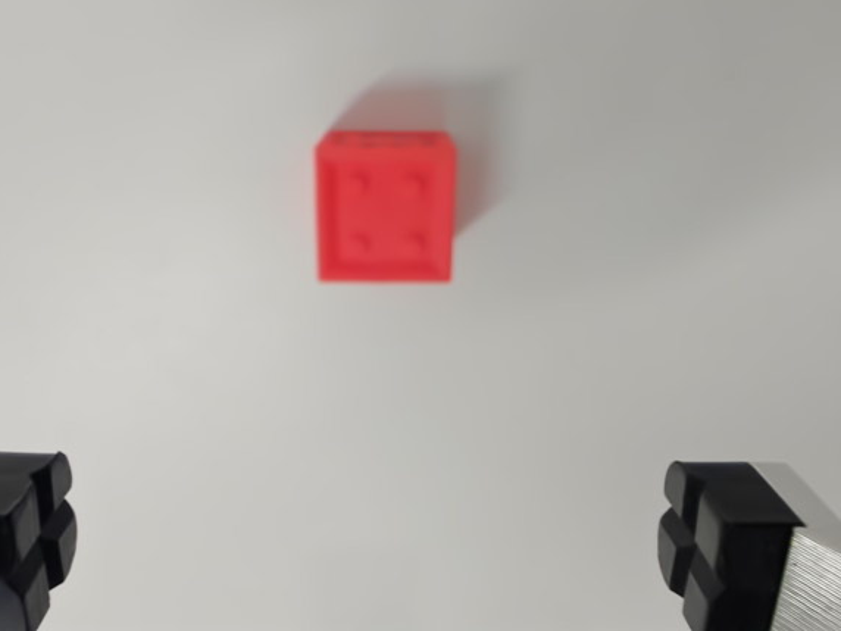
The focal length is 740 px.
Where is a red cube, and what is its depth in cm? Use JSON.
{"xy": [385, 183], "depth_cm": 28.4}
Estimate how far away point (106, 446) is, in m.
0.374
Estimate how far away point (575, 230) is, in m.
0.338
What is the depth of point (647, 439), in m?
0.368
